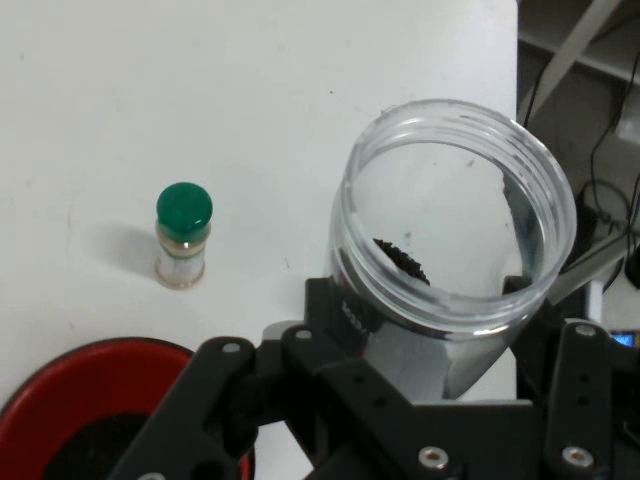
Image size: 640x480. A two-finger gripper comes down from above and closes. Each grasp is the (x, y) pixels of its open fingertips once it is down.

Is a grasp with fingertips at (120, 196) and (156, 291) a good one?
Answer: No

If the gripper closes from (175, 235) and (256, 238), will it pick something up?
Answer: No

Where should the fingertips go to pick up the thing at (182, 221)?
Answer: [[141, 223], [224, 229]]

